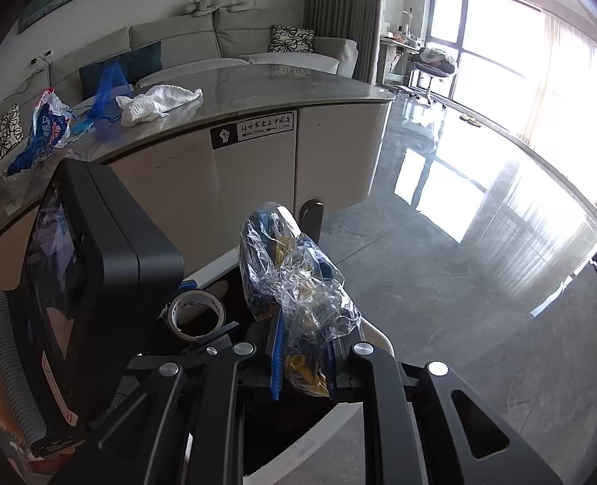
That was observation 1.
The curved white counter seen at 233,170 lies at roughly 30.5 cm from the camera.
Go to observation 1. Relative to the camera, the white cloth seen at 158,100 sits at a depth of 24.5 cm.
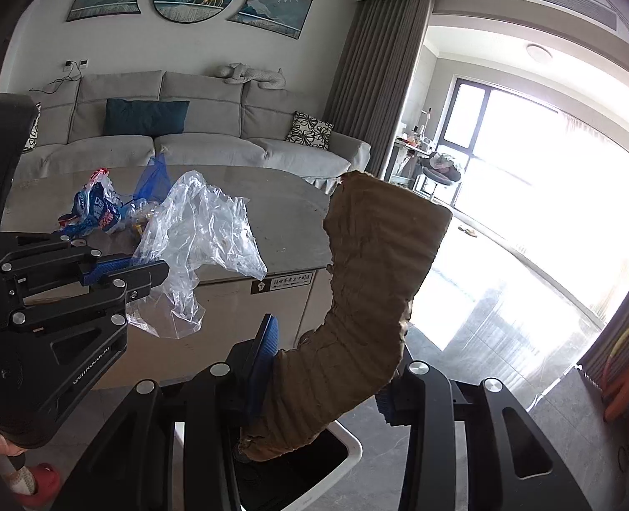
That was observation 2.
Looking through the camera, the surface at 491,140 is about 272.6 cm away.
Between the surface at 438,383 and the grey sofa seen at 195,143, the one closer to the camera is the surface at 438,383.
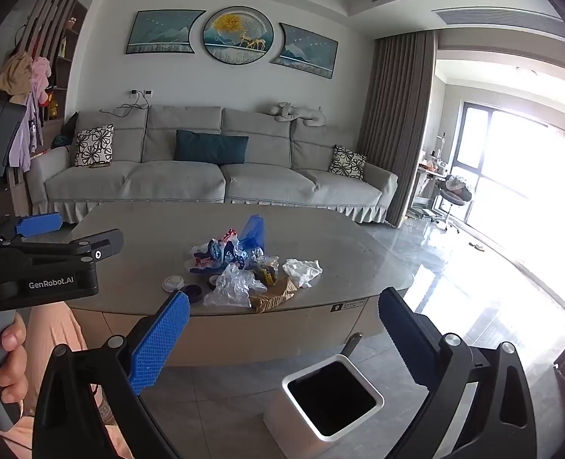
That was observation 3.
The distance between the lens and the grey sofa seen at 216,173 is 161.7 cm.
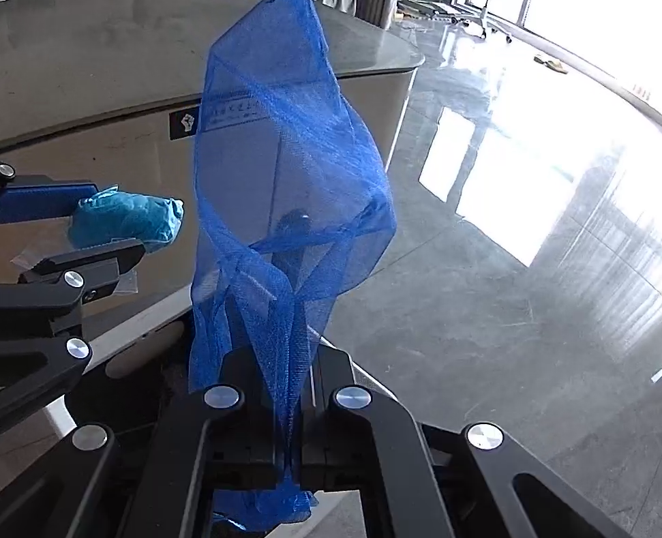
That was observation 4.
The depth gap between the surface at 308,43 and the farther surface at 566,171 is 122.9 cm.
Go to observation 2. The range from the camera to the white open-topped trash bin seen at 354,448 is 27.8 cm.
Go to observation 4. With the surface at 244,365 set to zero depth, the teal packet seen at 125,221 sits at 7.3 cm.
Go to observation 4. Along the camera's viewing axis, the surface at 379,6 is 192.3 cm out.
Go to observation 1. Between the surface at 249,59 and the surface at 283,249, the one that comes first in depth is the surface at 283,249.
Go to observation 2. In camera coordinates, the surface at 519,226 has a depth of 261.7 cm.
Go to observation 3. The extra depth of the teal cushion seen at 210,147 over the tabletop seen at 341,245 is 95.1 cm.
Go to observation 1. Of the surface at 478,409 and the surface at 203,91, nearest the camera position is the surface at 478,409.
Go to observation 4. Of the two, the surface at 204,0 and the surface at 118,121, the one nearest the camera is the surface at 118,121.
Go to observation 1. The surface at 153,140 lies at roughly 21.6 cm from the camera.
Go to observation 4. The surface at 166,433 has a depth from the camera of 7.0 cm.
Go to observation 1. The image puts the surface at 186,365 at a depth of 7.1 cm.
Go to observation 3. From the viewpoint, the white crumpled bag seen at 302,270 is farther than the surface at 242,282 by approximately 12.6 cm.
